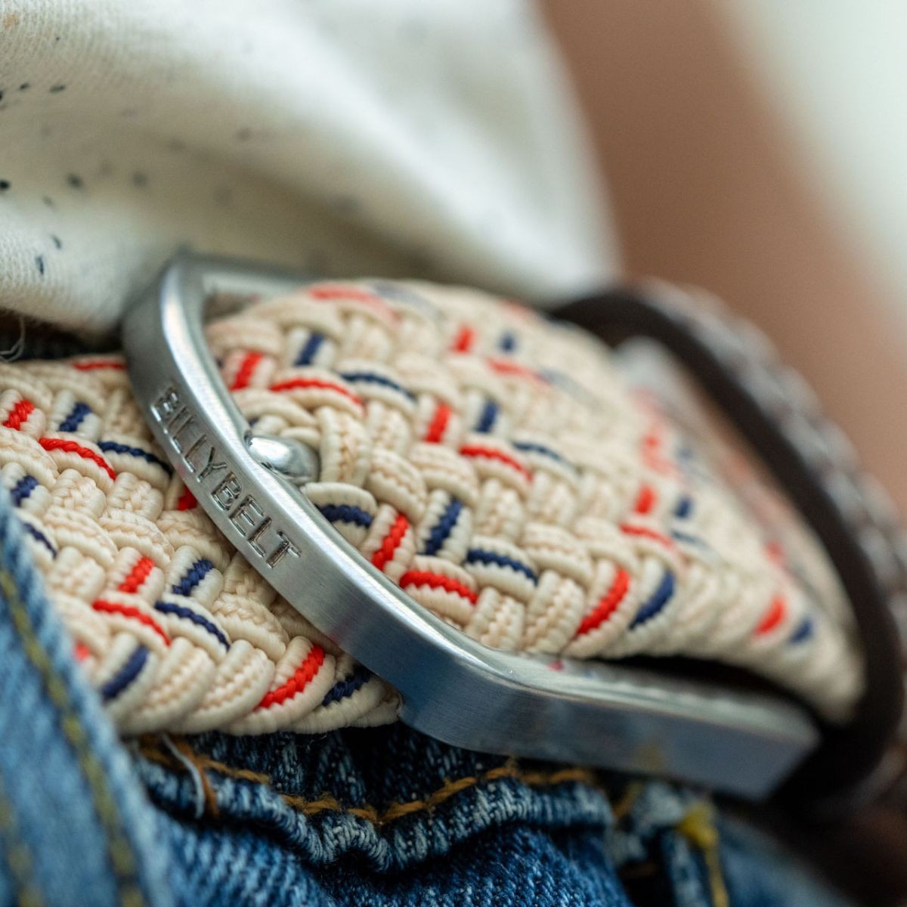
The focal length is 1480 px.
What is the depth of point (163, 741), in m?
0.086
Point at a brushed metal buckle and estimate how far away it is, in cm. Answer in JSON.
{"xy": [400, 625], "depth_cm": 8.7}
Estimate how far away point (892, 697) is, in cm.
11.5
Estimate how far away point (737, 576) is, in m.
0.105
